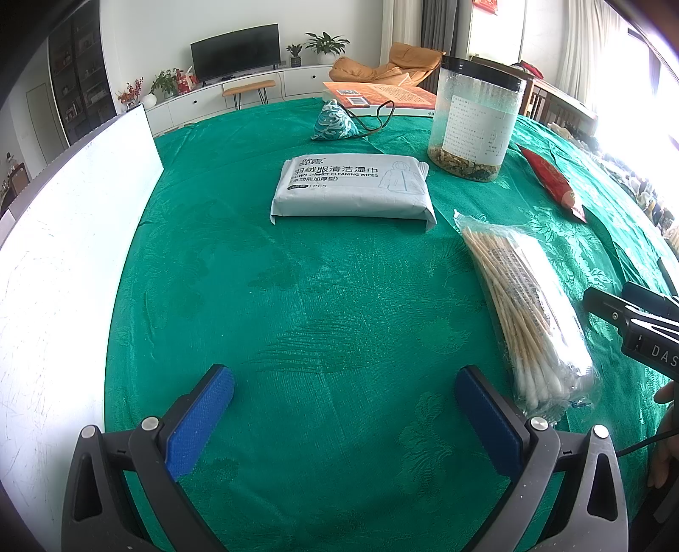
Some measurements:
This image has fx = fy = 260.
Compute the depth of point (292,239) in camera coordinates. Round it. Spell it out.
Sixteen centimetres
How much distance separates the camera from point (308,146)? Round it. Spell it out.
Twenty-five centimetres
If you measured from the camera, would point (271,390) or point (202,102) be closer?
Point (271,390)
How far away does point (312,104) sit from the point where this was shot? Round it. Spell it out.
Thirty-seven centimetres
What's the distance from my viewpoint to point (187,242)? Round it. Spell it out.
Sixteen centimetres
